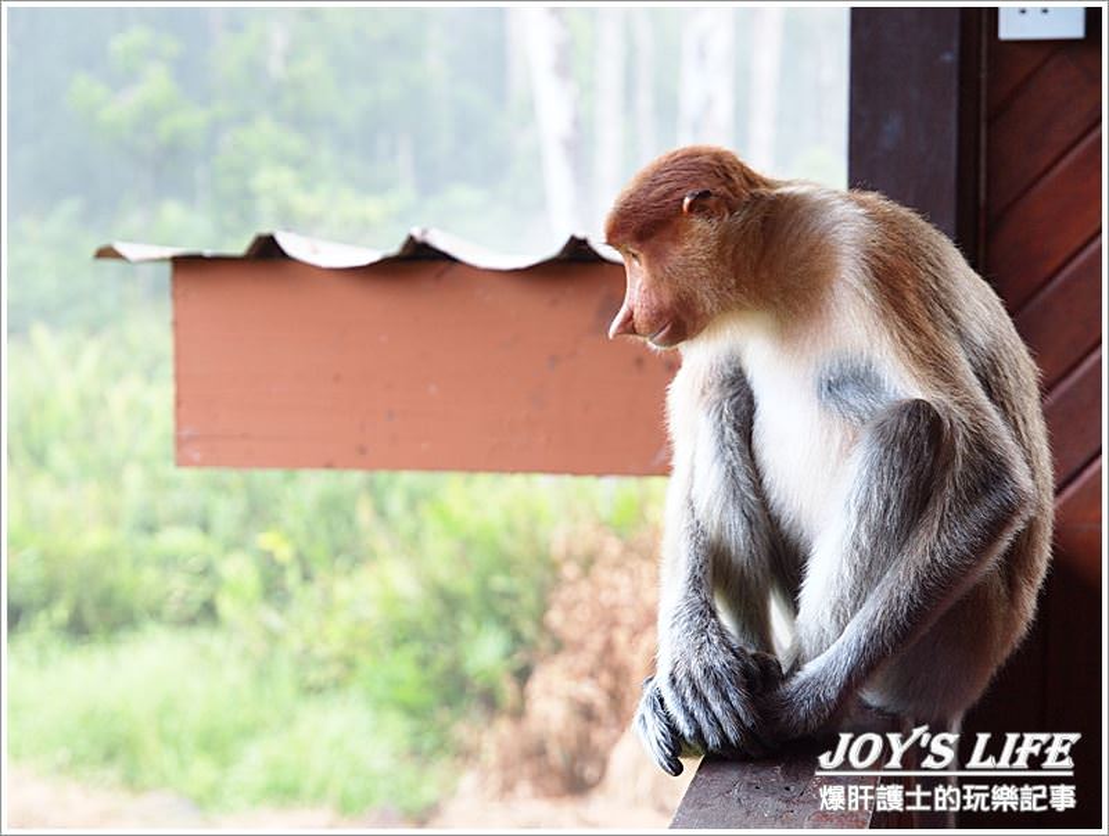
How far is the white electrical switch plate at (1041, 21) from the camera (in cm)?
404.7
